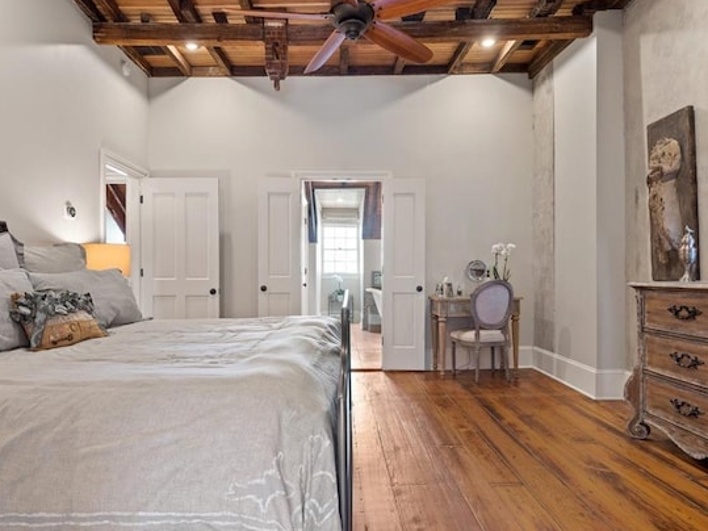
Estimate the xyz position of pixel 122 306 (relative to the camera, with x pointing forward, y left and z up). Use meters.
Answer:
(2.53, 1.39, -0.25)

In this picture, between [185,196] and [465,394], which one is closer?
[465,394]

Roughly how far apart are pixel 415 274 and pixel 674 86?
272 cm

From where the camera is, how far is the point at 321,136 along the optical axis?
4.94 m

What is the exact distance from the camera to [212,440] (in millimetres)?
1093

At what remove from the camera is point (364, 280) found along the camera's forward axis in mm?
9150

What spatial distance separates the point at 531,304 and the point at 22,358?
4.72 meters

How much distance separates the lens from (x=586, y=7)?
3.83 metres

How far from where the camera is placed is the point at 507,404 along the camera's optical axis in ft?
11.7

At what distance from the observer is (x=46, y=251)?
264 centimetres

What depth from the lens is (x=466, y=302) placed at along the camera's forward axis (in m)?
4.55

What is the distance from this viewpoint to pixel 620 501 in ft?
6.77

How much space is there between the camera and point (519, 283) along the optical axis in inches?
195

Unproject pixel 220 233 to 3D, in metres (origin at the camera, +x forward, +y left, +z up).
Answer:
(4.83, 1.53, 0.37)

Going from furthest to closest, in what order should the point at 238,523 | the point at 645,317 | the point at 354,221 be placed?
the point at 354,221, the point at 645,317, the point at 238,523

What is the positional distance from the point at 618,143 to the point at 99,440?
426 cm

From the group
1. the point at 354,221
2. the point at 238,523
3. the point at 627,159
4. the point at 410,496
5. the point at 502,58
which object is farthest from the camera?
the point at 354,221

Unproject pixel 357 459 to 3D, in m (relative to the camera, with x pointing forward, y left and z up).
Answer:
(2.49, -0.02, -1.13)

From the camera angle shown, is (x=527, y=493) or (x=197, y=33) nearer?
(x=527, y=493)

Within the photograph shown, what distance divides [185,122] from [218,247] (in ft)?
4.98

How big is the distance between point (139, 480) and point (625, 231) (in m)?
4.02

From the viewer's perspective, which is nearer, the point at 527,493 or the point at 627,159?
the point at 527,493

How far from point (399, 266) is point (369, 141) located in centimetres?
149
